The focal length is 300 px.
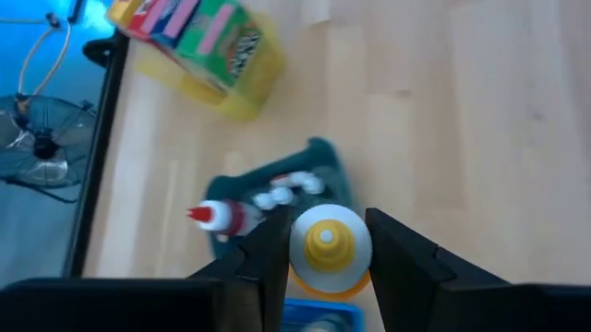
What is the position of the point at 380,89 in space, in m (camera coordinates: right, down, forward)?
(0.095, -0.091, 0.341)

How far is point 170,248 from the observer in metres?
0.400

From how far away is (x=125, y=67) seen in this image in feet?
1.748

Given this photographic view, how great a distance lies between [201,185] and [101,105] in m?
0.266

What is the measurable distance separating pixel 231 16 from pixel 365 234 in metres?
0.272

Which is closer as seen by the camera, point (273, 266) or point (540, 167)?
point (273, 266)

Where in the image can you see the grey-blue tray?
(319, 171)

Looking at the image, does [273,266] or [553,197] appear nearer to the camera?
[273,266]

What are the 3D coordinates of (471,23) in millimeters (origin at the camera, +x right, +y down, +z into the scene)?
(188, -158, 320)

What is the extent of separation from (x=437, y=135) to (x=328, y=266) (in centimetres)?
26.5

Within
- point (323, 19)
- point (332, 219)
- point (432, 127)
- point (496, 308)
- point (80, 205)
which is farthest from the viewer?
point (80, 205)

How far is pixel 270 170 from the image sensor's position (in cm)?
33.1

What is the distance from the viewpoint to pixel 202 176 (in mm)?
409

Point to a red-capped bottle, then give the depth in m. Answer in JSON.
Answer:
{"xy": [217, 217], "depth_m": 0.267}

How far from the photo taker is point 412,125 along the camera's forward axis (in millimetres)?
318

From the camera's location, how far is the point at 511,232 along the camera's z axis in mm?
263

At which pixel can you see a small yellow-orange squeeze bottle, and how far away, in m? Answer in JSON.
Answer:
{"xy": [330, 247], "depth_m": 0.086}

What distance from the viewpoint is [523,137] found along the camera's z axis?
277mm

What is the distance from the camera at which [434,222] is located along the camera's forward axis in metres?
0.289

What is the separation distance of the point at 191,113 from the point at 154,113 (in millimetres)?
77
